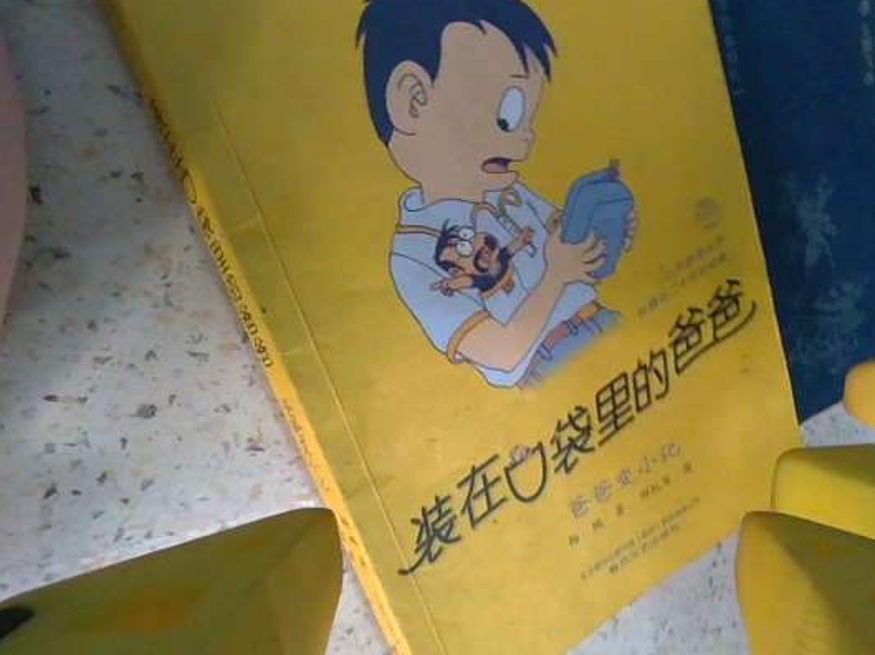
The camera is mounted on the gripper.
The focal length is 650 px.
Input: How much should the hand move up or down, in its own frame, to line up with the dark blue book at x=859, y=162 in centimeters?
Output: up by 1.5
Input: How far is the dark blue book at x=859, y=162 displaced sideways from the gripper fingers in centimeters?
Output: right by 11.7
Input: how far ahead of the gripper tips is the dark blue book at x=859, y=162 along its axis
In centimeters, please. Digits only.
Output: 16.7
